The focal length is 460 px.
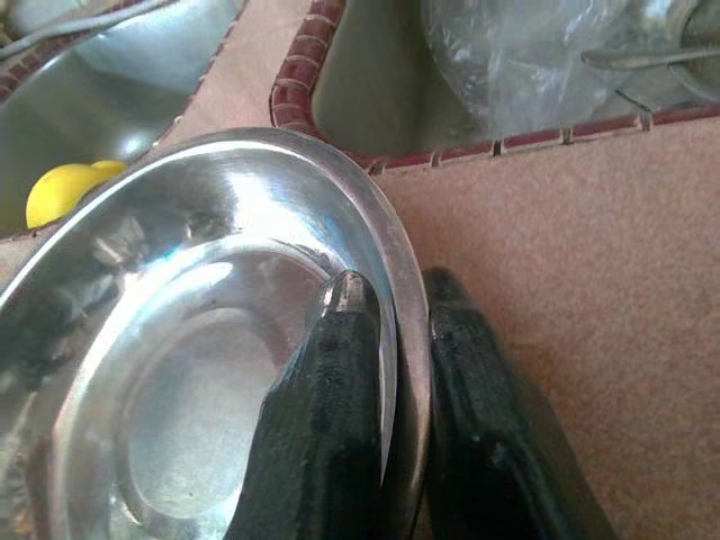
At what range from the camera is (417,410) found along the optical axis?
7.1cm

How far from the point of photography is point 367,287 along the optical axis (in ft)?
0.286

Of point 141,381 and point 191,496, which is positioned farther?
point 141,381

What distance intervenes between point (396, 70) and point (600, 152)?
0.235 m

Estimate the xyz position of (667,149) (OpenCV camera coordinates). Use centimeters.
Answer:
(7.7, -2.9, 11.2)

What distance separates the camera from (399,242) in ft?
0.309

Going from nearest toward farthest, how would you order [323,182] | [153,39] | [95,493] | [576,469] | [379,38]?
[576,469], [323,182], [95,493], [379,38], [153,39]

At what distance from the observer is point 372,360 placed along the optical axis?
0.068 meters

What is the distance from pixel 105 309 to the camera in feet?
0.549

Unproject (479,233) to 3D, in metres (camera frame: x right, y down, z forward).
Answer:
(0.032, -0.008, 0.120)

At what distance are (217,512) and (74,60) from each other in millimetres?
611

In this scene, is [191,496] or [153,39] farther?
[153,39]

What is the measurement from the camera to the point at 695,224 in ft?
0.325

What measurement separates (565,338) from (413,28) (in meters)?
0.316

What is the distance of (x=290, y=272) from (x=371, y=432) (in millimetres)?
96

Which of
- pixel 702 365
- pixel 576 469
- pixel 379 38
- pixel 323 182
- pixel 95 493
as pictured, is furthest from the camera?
pixel 379 38

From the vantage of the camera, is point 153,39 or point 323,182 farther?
point 153,39

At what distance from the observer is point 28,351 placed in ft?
0.510

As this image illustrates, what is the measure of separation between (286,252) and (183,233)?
0.132 feet

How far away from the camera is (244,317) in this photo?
6.10 inches

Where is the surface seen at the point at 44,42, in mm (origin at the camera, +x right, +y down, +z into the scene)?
(-395, -277, 567)

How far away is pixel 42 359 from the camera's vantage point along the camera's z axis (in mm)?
159

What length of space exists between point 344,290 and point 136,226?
108mm
